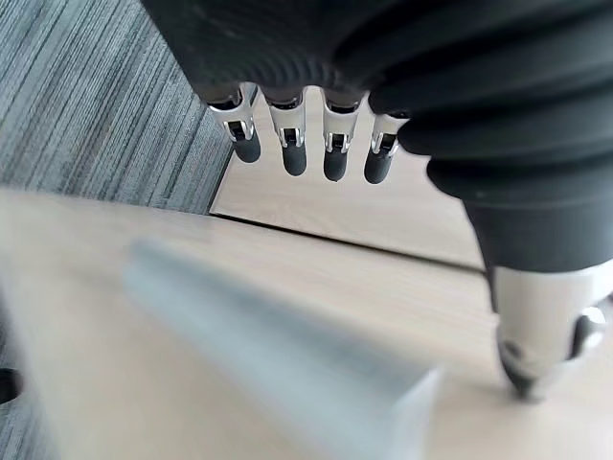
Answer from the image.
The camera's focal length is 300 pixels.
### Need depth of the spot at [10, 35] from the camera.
About 48.2cm.

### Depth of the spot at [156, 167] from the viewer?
About 70.9cm.

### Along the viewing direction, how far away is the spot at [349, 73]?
About 6.3cm.

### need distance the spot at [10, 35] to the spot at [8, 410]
About 66.4cm.

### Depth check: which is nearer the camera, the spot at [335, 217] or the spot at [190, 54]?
The spot at [190, 54].

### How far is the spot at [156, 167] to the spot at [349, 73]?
About 76.2cm.

